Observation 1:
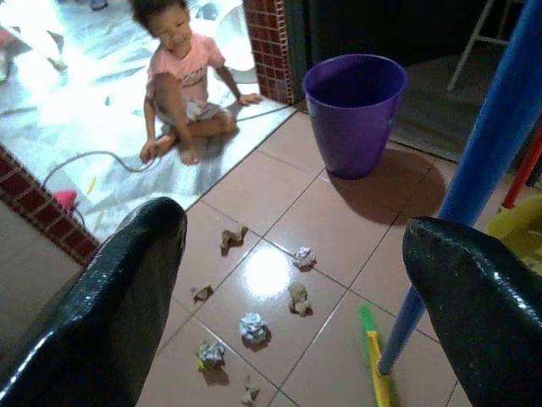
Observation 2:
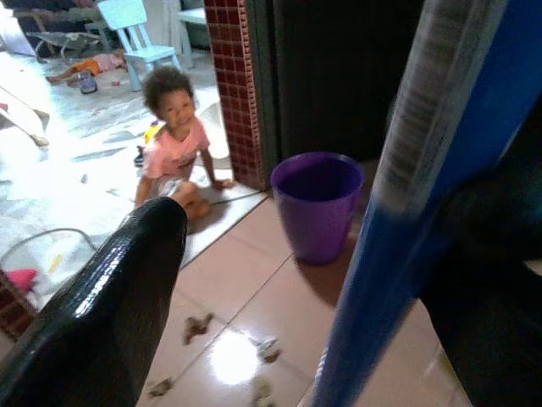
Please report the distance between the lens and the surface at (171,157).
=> approx. 1190 millimeters
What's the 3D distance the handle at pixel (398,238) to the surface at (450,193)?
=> approx. 16 millimeters
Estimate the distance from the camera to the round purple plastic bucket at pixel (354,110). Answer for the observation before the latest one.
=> approx. 829 millimeters
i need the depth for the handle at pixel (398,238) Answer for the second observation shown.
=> approx. 77 millimeters
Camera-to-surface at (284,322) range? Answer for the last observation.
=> approx. 935 millimeters
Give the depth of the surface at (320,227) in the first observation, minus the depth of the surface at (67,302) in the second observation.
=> 902 millimeters
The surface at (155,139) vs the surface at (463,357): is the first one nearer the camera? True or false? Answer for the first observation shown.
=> false
